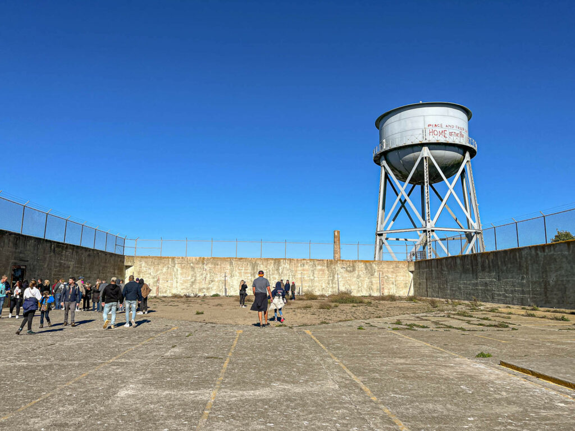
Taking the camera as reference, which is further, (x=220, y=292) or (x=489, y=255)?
(x=220, y=292)

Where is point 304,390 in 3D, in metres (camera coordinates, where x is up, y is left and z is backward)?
(-2.48, -0.23, -5.67)

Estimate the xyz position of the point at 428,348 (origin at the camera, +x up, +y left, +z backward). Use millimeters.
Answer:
(-3121, -3306, -9406)

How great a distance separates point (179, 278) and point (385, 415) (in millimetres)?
32513

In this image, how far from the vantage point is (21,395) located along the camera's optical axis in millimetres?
5371

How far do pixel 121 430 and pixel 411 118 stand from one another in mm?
32550

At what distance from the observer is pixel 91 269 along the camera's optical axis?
29078 millimetres

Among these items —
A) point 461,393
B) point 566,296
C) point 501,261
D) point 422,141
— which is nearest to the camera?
point 461,393

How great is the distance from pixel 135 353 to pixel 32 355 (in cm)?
211

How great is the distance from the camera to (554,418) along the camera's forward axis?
445cm

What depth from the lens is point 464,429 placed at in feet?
13.6

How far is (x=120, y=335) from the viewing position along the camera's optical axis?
11609 mm

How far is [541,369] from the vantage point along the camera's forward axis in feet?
21.8

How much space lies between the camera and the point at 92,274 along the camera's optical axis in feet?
96.0

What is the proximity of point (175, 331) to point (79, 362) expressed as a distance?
191 inches

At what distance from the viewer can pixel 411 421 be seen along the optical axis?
4.41 meters

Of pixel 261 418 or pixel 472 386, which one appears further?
pixel 472 386

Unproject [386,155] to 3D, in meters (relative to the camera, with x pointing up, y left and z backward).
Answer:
(5.22, -8.59, -34.91)

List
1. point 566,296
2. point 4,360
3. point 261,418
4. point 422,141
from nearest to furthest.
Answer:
point 261,418
point 4,360
point 566,296
point 422,141

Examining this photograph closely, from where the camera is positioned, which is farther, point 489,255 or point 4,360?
point 489,255

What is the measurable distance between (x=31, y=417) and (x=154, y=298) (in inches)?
1202

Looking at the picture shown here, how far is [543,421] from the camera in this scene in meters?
4.35

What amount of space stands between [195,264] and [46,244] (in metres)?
13.9
